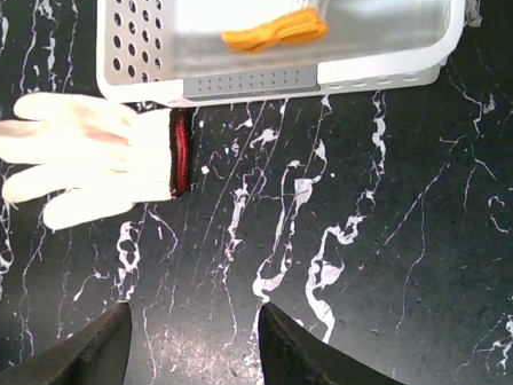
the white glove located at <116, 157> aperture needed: 11 cm
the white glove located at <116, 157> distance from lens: 37 cm
